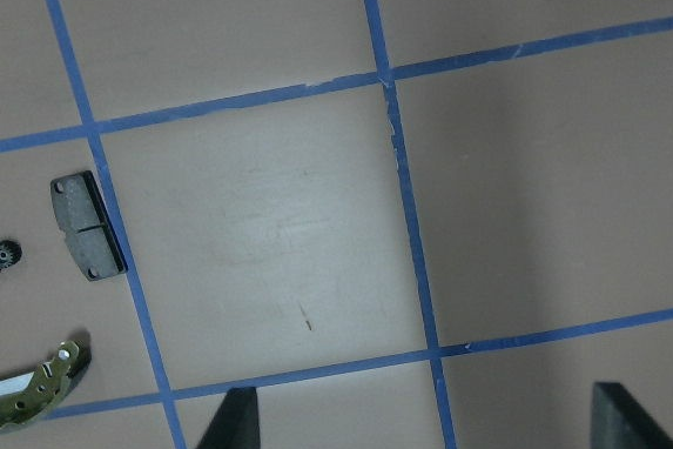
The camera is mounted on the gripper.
Compared with the jaws, the gear located at (8,248) is off to the left.
The forward offset of the gear located at (8,248) from the gripper's fingertips along the approach axis is 28.7 centimetres.
